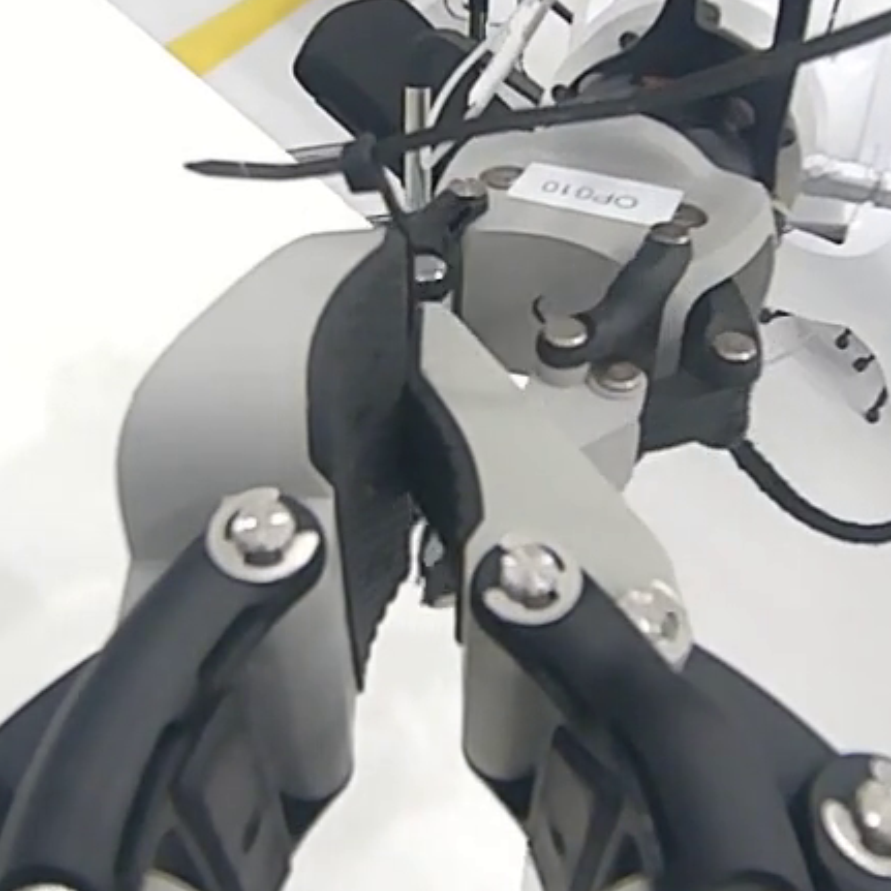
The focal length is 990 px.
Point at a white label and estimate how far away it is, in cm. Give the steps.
Position in the image: (546, 185)
Edge pixels: (520, 177), (676, 211)
Size in the image = sqrt((676 - 520)**2 + (211 - 177)**2) = 160 px
True size ~ 3.3 cm
Depth = focal length * true size / size in the image = 990 * 3.3 / 160 = 20.4 cm
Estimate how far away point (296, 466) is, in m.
0.099
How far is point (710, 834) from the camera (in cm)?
6.8
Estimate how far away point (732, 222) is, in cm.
20.0
